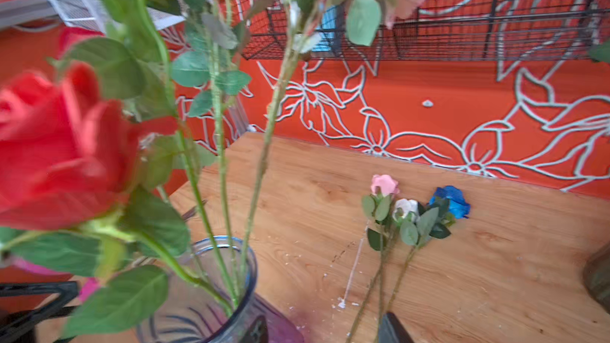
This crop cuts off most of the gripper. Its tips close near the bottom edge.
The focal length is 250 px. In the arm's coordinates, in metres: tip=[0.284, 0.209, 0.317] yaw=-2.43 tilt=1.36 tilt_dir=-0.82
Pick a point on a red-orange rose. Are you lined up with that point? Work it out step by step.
Red-orange rose: at (52, 151)
Going straight down, the gripper lands: below the picture
Gap right in the picture ≈ -0.080 m
Gap up in the picture ≈ 0.032 m
Picture right, in the arm's axes = (cos(yaw), sin(yaw)) = (cos(-2.43), sin(-2.43)) = (-0.757, -0.653)
Picture up, in the arm's axes = (-sin(yaw), cos(yaw)) = (0.653, -0.757)
Move = gap right × picture right + gap up × picture up = -0.080 × (-0.757, -0.653) + 0.032 × (0.653, -0.757) = (0.081, 0.028) m
Target = tip + move = (0.284, 0.209) + (0.081, 0.028) = (0.365, 0.237) m
Distance to move = √(0.081² + 0.028²) = 0.086 m
Lined up (within 0.02 m)? 0.086 ≥ 0.02, so no
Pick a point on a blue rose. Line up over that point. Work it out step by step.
Blue rose: at (454, 199)
Going straight down, the gripper lands: below the picture
Gap right in the picture ≈ 0.191 m
Gap up in the picture ≈ 0.288 m
Picture right, in the arm's axes = (cos(yaw), sin(yaw)) = (cos(-2.43), sin(-2.43)) = (-0.757, -0.653)
Picture up, in the arm's axes = (-sin(yaw), cos(yaw)) = (0.653, -0.757)
Move = gap right × picture right + gap up × picture up = 0.191 × (-0.757, -0.653) + 0.288 × (0.653, -0.757) = (0.043, -0.343) m
Target = tip + move = (0.284, 0.209) + (0.043, -0.343) = (0.327, -0.134) m
Distance to move = √(0.043² + (-0.343)²) = 0.346 m
Lined up before the move (within 0.02 m)? 0.346 ≥ 0.02, so no
